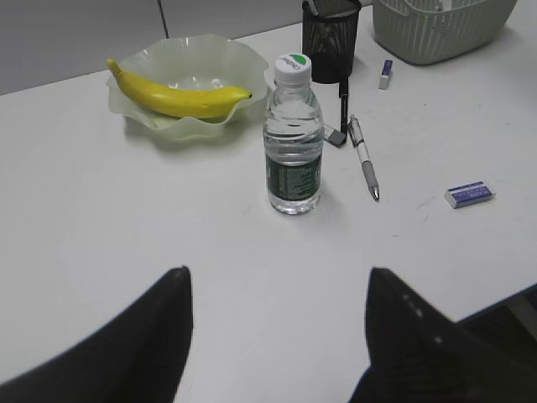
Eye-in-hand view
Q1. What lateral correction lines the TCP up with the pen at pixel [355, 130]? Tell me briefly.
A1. Should be 4.2 inches right.

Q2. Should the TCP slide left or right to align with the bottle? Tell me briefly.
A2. Looks like right.

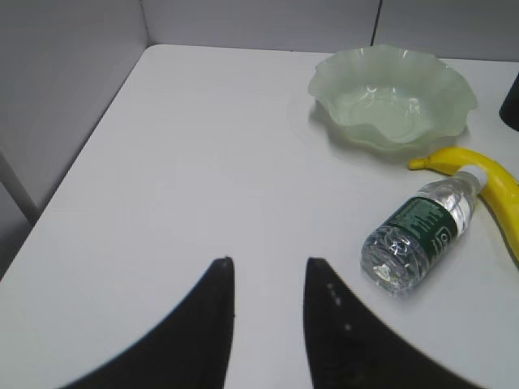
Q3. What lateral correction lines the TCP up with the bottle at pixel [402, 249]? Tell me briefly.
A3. Should be 4.9 inches right.

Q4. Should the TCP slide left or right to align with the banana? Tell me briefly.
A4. Looks like right.

